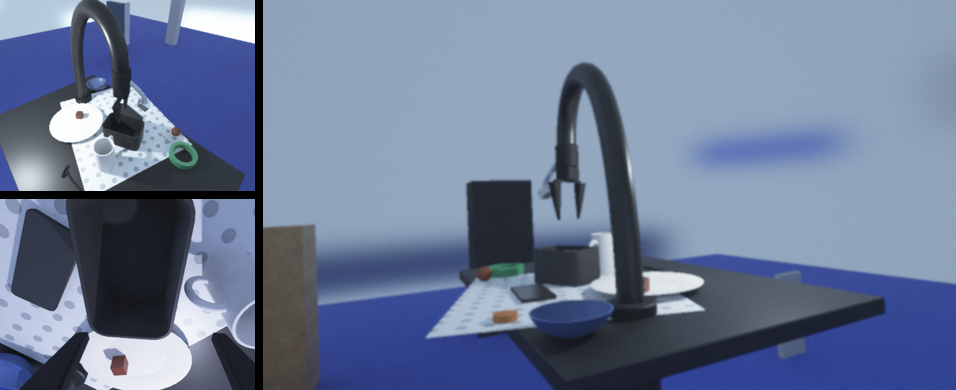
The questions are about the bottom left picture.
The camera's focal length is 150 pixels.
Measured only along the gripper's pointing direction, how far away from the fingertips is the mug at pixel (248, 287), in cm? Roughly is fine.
6 centimeters.

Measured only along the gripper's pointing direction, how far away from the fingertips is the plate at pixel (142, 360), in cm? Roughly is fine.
15 centimeters.

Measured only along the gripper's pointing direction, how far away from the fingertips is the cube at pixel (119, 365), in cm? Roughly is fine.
13 centimeters.

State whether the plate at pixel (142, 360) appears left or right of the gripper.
Left.

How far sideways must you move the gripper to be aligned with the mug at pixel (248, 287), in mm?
Right 89 millimeters.

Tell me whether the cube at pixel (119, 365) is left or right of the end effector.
Left.

